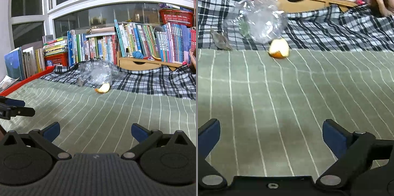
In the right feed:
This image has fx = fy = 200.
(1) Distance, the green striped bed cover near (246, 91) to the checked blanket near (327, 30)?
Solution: Going straight from the green striped bed cover near (246, 91) to the checked blanket near (327, 30) covers 38.5 cm.
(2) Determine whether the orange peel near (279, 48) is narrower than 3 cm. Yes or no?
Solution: No
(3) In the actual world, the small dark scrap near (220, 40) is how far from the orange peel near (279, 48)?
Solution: In the real scene, the small dark scrap near (220, 40) and the orange peel near (279, 48) are separated by 12.9 cm, point to point.
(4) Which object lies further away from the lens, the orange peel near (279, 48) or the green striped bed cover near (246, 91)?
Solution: Of the two, the orange peel near (279, 48) and the green striped bed cover near (246, 91), the farther is the orange peel.
